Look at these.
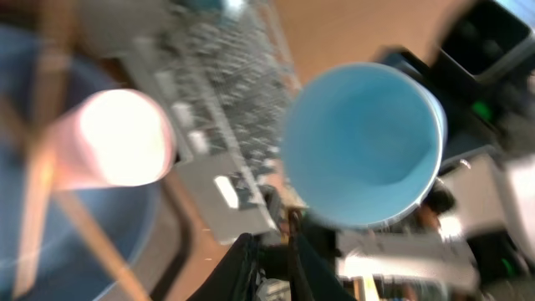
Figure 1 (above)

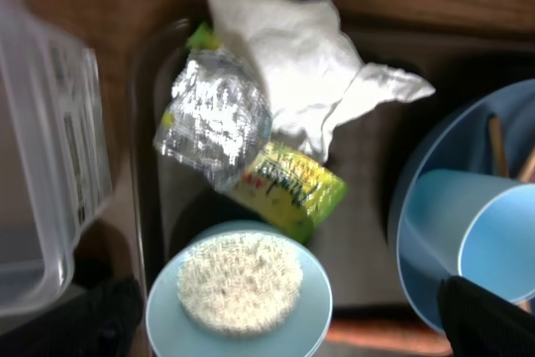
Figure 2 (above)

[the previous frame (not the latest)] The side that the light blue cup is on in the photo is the right.
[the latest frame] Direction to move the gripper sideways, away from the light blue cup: right.
